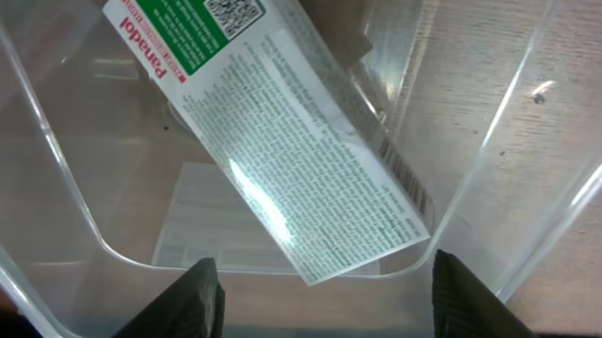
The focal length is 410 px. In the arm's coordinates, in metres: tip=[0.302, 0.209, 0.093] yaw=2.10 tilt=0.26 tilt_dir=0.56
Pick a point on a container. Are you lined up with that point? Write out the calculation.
Container: at (523, 13)
Going straight down, the gripper lands at: (308, 128)
Gap right in the image ≈ 0.084 m
Gap up in the image ≈ 0.021 m
Image right, in the arm's axes = (cos(yaw), sin(yaw)) = (cos(2.10), sin(2.10)) = (-0.505, 0.863)
Image up, in the arm's axes = (-sin(yaw), cos(yaw)) = (-0.863, -0.505)
Move = gap right * image right + gap up * image up = 0.084 * (-0.505, 0.863) + 0.021 * (-0.863, -0.505) = (-0.061, 0.062) m
New position = tip + move = (0.302, 0.209) + (-0.061, 0.062) = (0.241, 0.271) m
Distance to move = sqrt((-0.061)^2 + 0.062^2) = 0.087 m
Lined up (within 0.02 m)? 0.087 >= 0.02, so no
